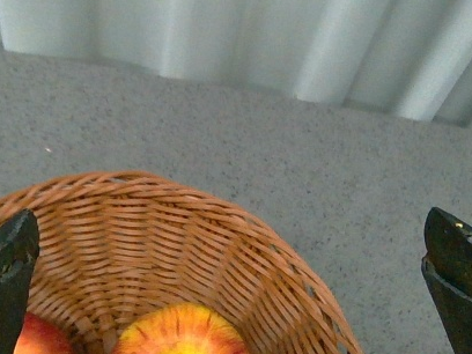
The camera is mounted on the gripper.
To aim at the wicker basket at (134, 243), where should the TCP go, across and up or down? left by 3.8 centimetres / down by 13.8 centimetres
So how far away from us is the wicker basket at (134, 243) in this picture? 28.1 centimetres
